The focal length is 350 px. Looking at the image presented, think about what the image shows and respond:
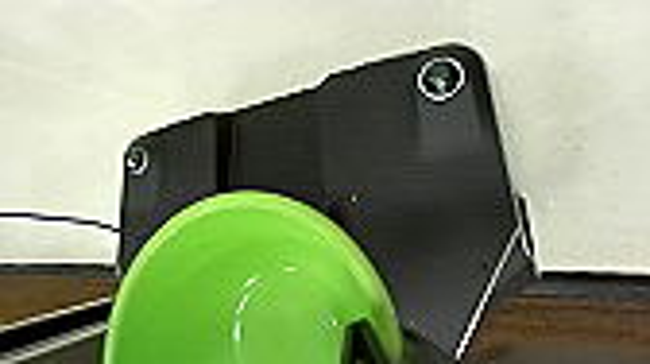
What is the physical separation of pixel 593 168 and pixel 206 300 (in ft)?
2.278

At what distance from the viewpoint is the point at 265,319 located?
16.4 centimetres

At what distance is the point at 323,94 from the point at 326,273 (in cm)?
38.5

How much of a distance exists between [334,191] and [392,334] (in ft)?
1.138

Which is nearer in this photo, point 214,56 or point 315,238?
point 315,238

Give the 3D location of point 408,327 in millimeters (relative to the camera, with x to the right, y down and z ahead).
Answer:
(95, 164, 394)

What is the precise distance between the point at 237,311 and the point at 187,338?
0.079 ft

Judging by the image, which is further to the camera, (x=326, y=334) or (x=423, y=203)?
(x=423, y=203)

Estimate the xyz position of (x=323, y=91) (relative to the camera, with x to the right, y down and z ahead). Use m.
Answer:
(-0.002, -0.131, 0.505)

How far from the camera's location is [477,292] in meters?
0.389

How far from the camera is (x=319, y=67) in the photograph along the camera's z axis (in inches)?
30.67

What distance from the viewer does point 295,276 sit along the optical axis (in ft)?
0.541

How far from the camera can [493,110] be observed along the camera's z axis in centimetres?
41.6

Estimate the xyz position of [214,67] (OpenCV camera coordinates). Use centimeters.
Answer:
(-28.5, -29.7, 90.9)

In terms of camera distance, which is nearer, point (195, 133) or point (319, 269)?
point (319, 269)

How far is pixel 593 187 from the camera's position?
2.022 feet

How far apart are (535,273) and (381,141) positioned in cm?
23.7

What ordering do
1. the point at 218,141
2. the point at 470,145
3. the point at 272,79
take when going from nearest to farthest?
the point at 470,145
the point at 218,141
the point at 272,79

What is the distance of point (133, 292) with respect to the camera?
145 mm

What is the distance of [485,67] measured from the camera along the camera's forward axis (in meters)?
0.427

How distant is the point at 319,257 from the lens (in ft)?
0.514

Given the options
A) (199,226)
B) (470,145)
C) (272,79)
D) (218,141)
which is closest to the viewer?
(199,226)

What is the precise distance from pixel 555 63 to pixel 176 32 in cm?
92.8
